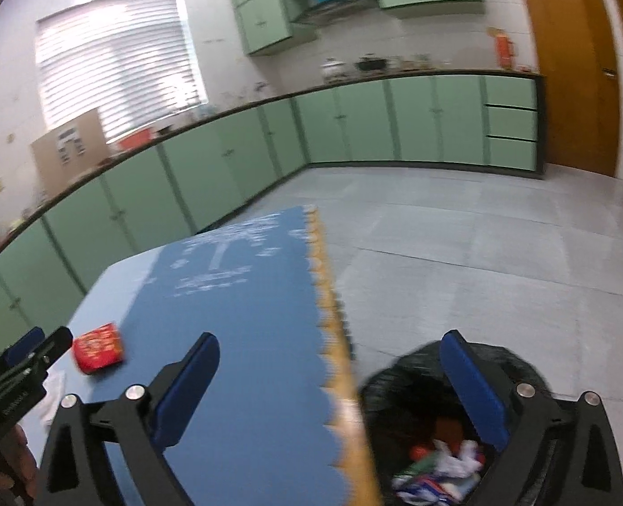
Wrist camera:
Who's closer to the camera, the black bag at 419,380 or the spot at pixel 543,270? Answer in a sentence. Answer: The black bag at 419,380 is the nearer one.
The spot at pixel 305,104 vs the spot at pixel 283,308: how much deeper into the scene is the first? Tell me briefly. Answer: By about 6.4 feet.
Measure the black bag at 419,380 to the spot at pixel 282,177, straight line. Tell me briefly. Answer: Roughly 7.4 feet in a straight line.
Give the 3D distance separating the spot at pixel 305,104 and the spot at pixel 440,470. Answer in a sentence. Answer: It comes to 8.6 feet.
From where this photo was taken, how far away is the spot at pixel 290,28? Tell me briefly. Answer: Somewhere near 6.3 feet.
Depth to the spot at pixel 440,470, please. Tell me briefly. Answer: Looks like 1.2 feet.
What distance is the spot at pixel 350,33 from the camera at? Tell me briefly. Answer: About 6.7 feet from the camera.
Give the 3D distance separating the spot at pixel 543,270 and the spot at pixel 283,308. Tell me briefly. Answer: Best guess: 3.6 feet.
